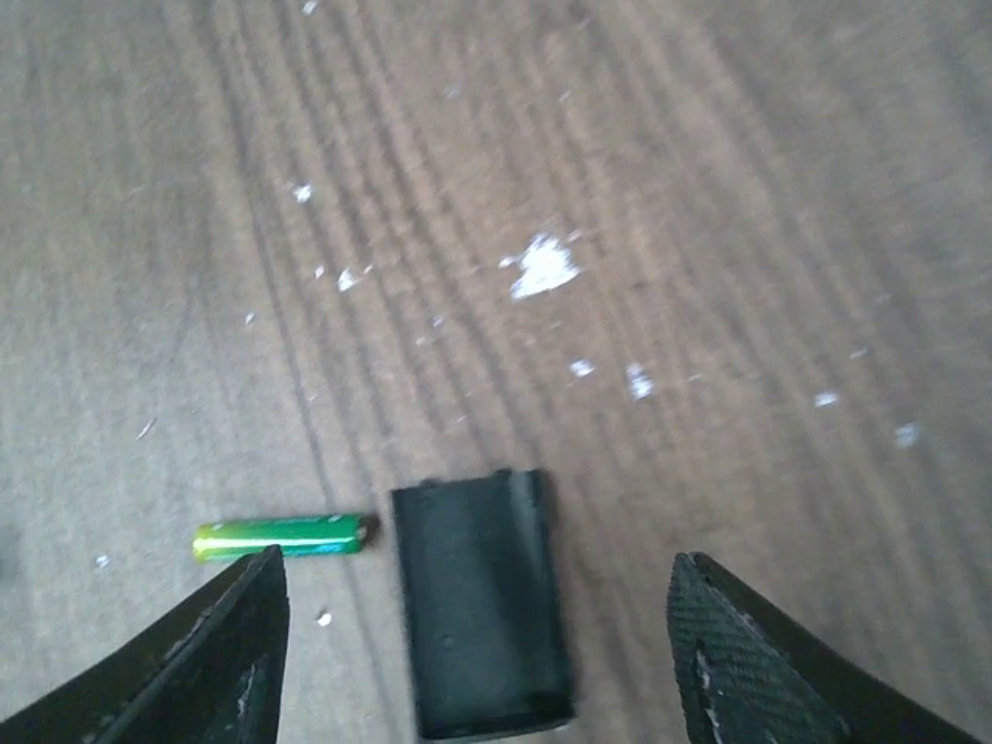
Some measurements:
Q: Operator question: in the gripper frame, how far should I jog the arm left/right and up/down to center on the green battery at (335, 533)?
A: left 4.3 cm, then down 3.2 cm
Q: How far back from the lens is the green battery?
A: 15.5 cm
